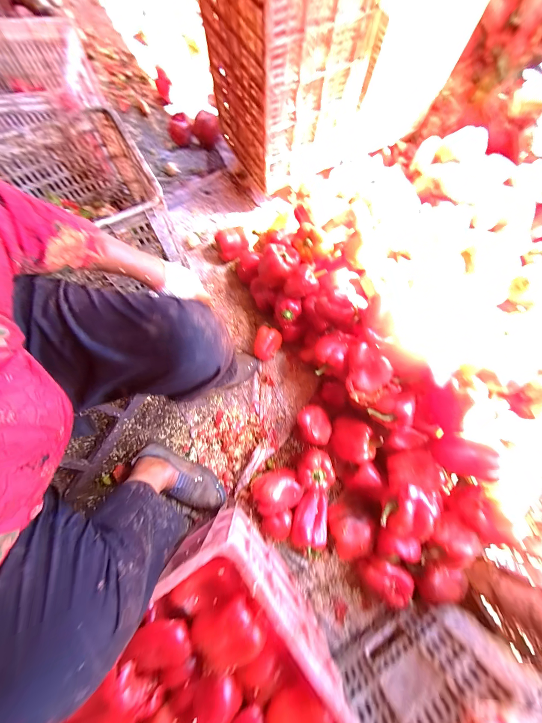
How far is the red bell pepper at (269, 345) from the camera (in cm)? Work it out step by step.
Opposite edges: (265, 325), (265, 361)
Actual size ≈ 10.5 cm
Apparent size = 361 - 325 = 36 px
Focal length ≈ 260 px
Distance from the camera = focal length · actual size / apparent size = 260 · 10.5 / 36 = 75.8 cm
